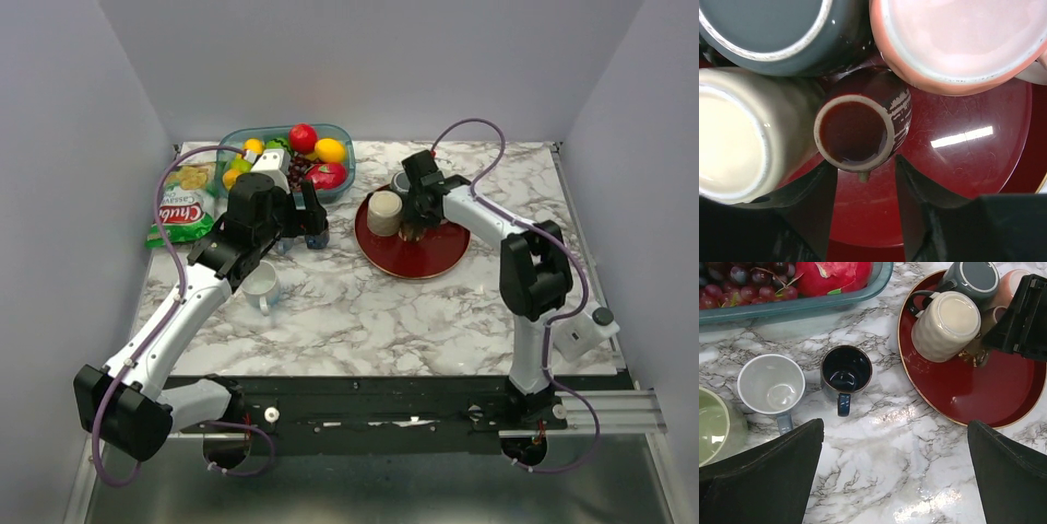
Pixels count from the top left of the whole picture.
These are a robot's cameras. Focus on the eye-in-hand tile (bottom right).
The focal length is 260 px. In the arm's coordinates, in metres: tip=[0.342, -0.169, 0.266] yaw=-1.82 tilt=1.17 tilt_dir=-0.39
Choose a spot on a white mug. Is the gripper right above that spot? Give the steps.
White mug: at (770, 384)
Where the gripper would land: (850, 450)
Error right in the picture ≈ -0.114 m
Error up in the picture ≈ 0.086 m
Picture right, in the arm's axes = (cos(yaw), sin(yaw)) = (cos(-1.82), sin(-1.82)) = (-0.247, -0.969)
Picture up, in the arm's axes = (-sin(yaw), cos(yaw)) = (0.969, -0.247)
Move = error right · picture right + error up · picture up = -0.114 · (-0.247, -0.969) + 0.086 · (0.969, -0.247) = (0.111, 0.089) m
New position = tip + move = (0.342, -0.169) + (0.111, 0.089) = (0.453, -0.080) m
Distance to move = √(0.111² + 0.089²) = 0.142 m
Lined up (within 0.02 m)? 0.142 ≥ 0.02, so no
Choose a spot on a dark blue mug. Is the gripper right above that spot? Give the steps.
Dark blue mug: at (846, 370)
Where the gripper would land: (850, 450)
Error right in the picture ≈ -0.014 m
Error up in the picture ≈ 0.116 m
Picture right, in the arm's axes = (cos(yaw), sin(yaw)) = (cos(-1.82), sin(-1.82)) = (-0.247, -0.969)
Picture up, in the arm's axes = (-sin(yaw), cos(yaw)) = (0.969, -0.247)
Move = error right · picture right + error up · picture up = -0.014 · (-0.247, -0.969) + 0.116 · (0.969, -0.247) = (0.116, -0.015) m
New position = tip + move = (0.342, -0.169) + (0.116, -0.015) = (0.458, -0.184) m
Distance to move = √(0.116² + (-0.015)²) = 0.117 m
Lined up (within 0.02 m)? 0.117 ≥ 0.02, so no
